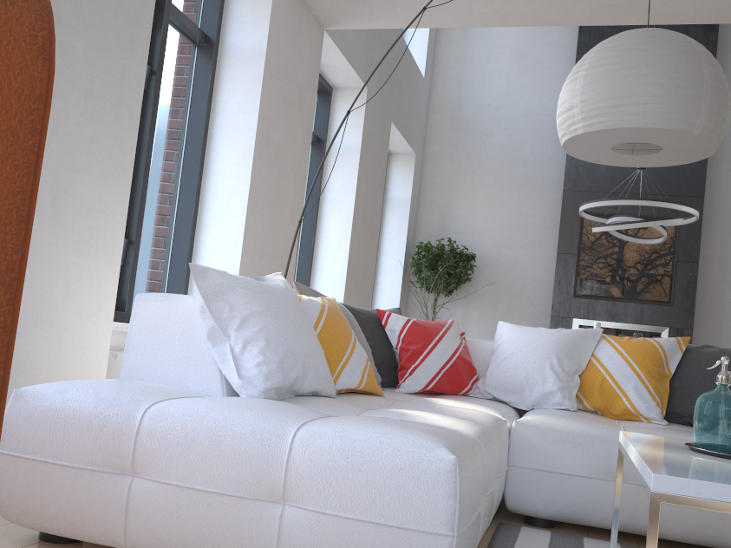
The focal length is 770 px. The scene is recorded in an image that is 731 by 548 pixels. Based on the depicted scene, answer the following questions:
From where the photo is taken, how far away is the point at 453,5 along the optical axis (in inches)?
210

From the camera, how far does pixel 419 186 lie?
9759mm

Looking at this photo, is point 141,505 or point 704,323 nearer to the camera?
point 141,505

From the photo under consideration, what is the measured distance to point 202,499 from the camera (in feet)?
6.04

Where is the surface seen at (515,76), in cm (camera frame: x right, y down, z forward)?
(185, -244, 967)

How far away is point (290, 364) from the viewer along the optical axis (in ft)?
7.95

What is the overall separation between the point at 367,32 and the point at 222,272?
16.7 feet

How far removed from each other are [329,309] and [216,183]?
7.32ft

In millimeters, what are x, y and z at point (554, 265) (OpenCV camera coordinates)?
(2251, -96, 9269)

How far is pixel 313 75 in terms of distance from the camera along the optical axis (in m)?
5.80

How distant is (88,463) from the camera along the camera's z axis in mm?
1928

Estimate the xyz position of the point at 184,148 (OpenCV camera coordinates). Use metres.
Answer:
(-1.17, -0.81, 4.95)

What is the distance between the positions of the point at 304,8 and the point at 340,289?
8.34 feet

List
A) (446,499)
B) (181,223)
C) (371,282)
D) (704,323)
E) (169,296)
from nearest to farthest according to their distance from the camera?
(446,499) < (169,296) < (181,223) < (371,282) < (704,323)

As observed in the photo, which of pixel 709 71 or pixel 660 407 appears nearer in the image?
pixel 709 71

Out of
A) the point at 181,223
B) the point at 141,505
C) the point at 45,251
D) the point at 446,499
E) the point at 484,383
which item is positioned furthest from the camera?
the point at 181,223

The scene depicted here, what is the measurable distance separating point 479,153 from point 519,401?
644cm

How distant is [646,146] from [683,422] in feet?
4.03

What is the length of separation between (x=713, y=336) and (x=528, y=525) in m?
6.57

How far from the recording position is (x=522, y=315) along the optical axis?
9299 millimetres

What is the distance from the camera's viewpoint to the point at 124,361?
2.54 metres

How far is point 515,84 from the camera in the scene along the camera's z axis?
9652mm

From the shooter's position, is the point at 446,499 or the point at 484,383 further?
the point at 484,383
